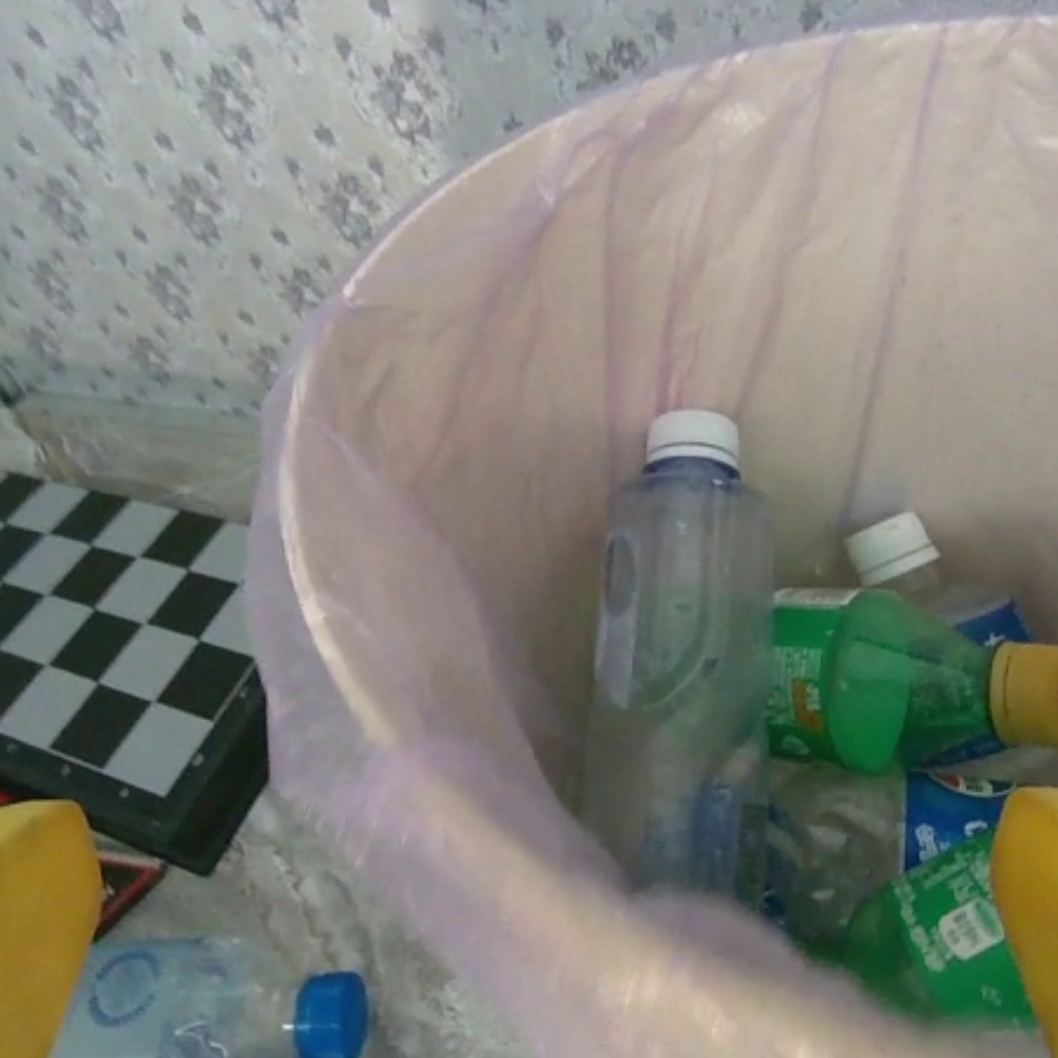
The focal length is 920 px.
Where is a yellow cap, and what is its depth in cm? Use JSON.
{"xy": [1038, 680], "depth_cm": 27.1}
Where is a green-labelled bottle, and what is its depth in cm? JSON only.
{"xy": [880, 687], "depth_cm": 28.6}
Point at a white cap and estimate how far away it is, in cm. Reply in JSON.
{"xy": [887, 551], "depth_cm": 35.2}
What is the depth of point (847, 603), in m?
0.305
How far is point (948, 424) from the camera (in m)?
0.330
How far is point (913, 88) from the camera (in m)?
0.263
